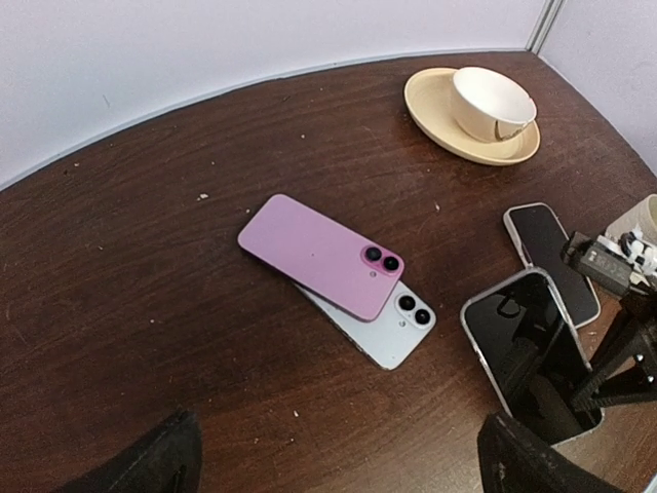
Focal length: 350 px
- Tearing strips off a print of this image starting at its top, which of the cup or the black phone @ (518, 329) is torn away first?
- The cup
- When listing objects in order starting from the image's left edge, does the black phone come after or before the gripper?
- After
- If the image were rotated by four quarter turns, would the cup sit on the left or right?
- Right
- Is it correct to say that the black phone sits farther from the camera than the cup?
- No
